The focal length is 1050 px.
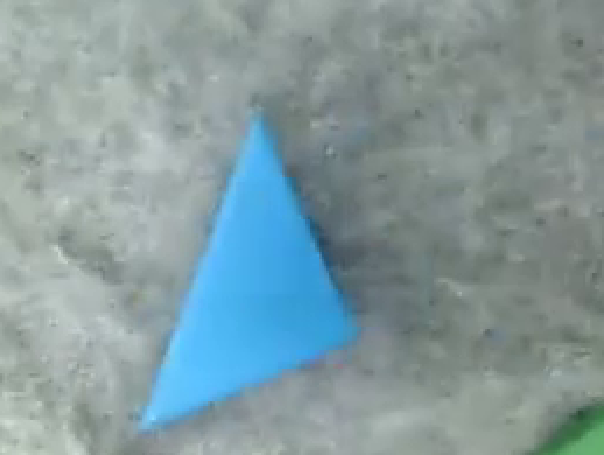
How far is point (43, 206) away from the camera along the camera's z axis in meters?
0.16

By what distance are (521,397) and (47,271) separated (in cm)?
7.6

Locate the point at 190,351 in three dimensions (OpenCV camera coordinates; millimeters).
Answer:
(-17, 18, 155)

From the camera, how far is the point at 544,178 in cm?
15.9

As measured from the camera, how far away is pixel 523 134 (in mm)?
159

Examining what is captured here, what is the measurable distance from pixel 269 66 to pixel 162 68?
16 millimetres

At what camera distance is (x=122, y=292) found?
0.16 m

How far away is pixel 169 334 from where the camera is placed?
0.536 ft

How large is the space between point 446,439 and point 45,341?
2.56 inches

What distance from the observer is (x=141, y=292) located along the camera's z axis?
0.16 m

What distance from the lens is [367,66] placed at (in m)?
0.16

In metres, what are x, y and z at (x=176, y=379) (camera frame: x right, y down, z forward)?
(-0.019, 0.023, 0.156)

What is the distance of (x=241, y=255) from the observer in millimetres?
154
